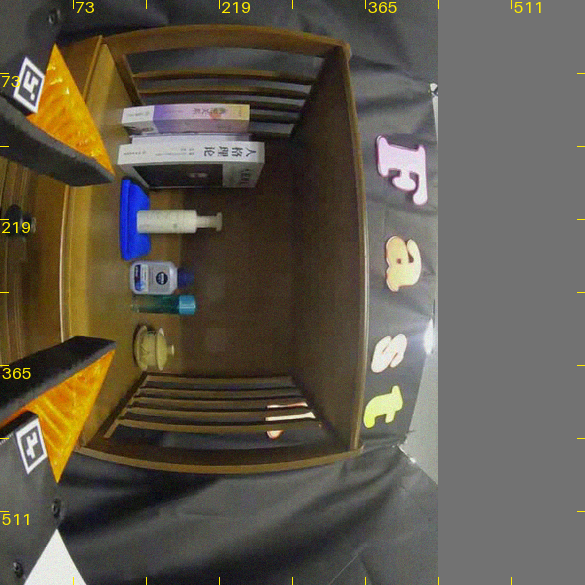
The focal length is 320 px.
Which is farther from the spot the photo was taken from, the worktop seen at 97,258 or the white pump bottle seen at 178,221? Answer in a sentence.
Of the worktop seen at 97,258 and the white pump bottle seen at 178,221, the more distant from the viewpoint is the white pump bottle.
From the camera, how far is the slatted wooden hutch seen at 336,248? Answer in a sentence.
Measured from the camera, the slatted wooden hutch seen at 336,248 is 41.4 centimetres away.
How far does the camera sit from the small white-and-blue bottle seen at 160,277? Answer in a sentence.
The z-distance from the camera to the small white-and-blue bottle seen at 160,277 is 55.2 centimetres.
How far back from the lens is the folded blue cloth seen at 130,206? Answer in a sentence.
Along the camera's viewing axis, the folded blue cloth seen at 130,206 is 49.4 centimetres out.
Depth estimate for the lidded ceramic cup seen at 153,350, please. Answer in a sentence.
The estimated depth of the lidded ceramic cup seen at 153,350 from the camera is 57.2 centimetres.
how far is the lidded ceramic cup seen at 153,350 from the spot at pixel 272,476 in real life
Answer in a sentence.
The lidded ceramic cup seen at 153,350 lies at a distance from the spot at pixel 272,476 of about 85.8 centimetres.
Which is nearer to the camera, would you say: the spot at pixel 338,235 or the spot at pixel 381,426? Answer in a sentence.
Looking at the spot at pixel 338,235 and the spot at pixel 381,426, the camera sits closer to the spot at pixel 338,235.
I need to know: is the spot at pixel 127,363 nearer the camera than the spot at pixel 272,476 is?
Yes
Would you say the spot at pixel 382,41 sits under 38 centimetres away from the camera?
No
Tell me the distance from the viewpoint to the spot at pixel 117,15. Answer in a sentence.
From where the picture was taken, the spot at pixel 117,15 is about 62.2 centimetres away.
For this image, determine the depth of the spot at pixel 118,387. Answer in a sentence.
The camera is separated from the spot at pixel 118,387 by 48.5 centimetres.
